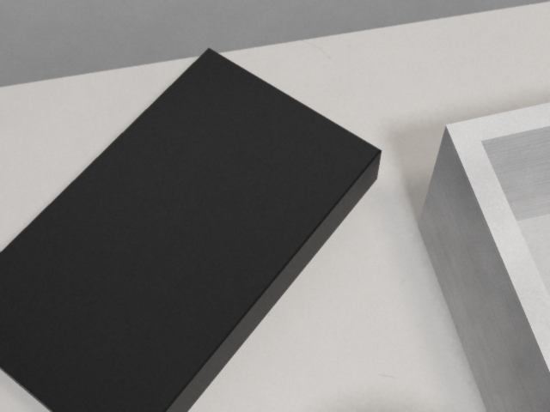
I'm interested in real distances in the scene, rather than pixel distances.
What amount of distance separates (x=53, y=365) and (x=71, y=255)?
1.74 inches

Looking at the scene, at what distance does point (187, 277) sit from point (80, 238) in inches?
1.84

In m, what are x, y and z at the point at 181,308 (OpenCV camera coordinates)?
(-0.035, 0.038, 0.299)

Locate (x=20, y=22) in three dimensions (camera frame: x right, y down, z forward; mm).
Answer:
(-147, -106, 462)

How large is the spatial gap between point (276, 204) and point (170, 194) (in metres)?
0.043

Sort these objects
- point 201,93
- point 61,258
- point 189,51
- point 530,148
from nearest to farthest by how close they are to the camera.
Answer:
1. point 530,148
2. point 61,258
3. point 201,93
4. point 189,51

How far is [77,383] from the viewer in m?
0.287

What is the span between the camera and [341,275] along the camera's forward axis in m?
0.331

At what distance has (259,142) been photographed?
0.335 metres

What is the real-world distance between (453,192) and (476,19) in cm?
14.8

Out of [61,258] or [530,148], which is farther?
[61,258]

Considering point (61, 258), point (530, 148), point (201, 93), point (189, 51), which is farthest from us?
point (189, 51)

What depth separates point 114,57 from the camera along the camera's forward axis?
1.646 ft

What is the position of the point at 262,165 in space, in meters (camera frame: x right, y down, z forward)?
(-0.005, -0.017, 0.330)

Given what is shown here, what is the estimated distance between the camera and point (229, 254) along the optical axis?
310mm

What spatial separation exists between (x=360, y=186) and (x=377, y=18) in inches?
8.37

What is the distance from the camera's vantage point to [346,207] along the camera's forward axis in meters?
0.335

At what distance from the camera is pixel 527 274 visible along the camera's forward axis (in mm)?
248

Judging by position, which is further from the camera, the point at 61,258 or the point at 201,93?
the point at 201,93

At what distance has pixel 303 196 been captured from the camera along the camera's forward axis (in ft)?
1.055

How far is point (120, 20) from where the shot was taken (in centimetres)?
47.4

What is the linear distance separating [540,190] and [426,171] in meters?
0.054
